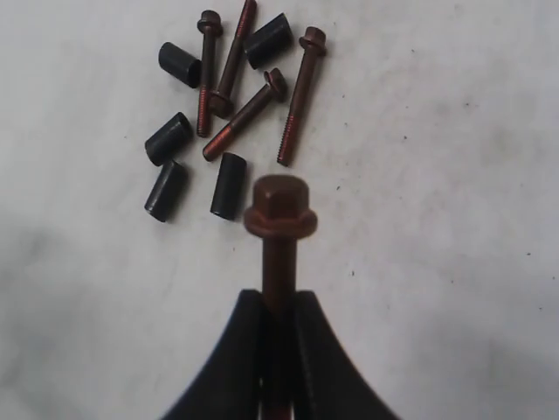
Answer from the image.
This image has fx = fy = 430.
What's the camera depth reading for the copper-brown hex-head metal bolt at <279, 210>? Tell me briefly. Close to 9.7 cm.
If I drew a straight line from the surface at <136, 332> to the copper-brown hex-head metal bolt at <279, 210>, how long would it be? Tell me briefly. Straight line: 24.3 cm.
what's the gap in depth from the surface at <431, 264> to the surface at <348, 53>
Tell me briefly. Depth difference is 4.4 cm.
The surface at <348, 53> is how far from the surface at <97, 145>? Tell me briefly. My estimate is 20.5 cm.
So how far away from us is the surface at <476, 171> in this picture? Tell me briefly. Looks like 23.4 cm.
Camera-wise, the surface at <507, 180> or the surface at <236, 110>, which is closer? Tell me briefly. Looks like the surface at <507, 180>.
What depth would a depth sensor at the camera report for the surface at <97, 145>? Tell me briefly. 34.2 cm, roughly.
What's the camera depth reading for the surface at <136, 332>? Tell me briefly. Looks like 29.9 cm.
